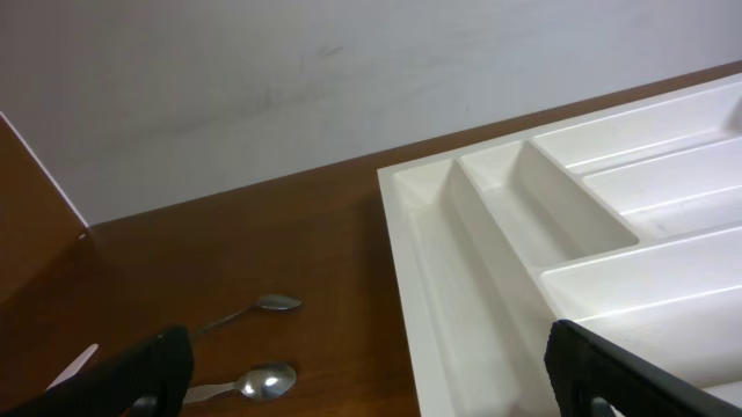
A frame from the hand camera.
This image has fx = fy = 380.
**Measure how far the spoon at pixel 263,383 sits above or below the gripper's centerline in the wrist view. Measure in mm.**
169 millimetres down.

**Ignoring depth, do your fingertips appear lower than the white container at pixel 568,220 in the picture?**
Yes.

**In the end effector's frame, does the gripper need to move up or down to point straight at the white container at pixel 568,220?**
Down.

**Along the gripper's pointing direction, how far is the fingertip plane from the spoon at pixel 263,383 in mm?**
123 millimetres.

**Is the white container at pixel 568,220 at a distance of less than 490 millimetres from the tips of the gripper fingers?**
Yes.

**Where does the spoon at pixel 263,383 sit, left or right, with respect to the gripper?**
Left.

